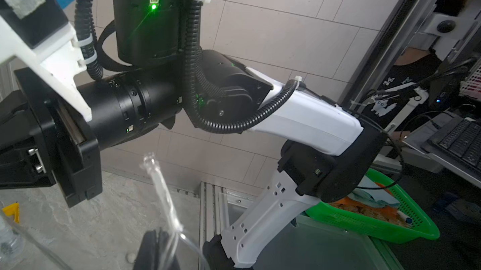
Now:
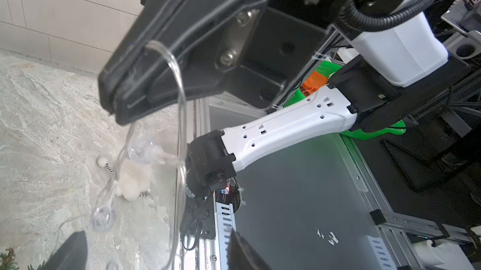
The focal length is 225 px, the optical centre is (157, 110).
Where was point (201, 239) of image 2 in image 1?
out of view
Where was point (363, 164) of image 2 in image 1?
out of view
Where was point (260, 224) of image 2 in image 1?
out of view
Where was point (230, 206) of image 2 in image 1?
out of view
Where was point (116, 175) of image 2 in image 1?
out of view
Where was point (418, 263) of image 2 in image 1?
out of view
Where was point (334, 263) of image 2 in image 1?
out of view
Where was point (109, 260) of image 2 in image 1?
out of view
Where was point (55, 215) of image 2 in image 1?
out of view
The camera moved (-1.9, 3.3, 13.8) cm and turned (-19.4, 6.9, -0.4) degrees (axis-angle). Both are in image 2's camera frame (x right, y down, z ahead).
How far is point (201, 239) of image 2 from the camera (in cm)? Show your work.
Same point in image 1: out of view, so can't triangulate
Depth by eye ≈ 43.4 cm
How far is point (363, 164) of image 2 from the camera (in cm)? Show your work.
Same point in image 1: out of view, so can't triangulate
Depth by eye ≈ 67.7 cm
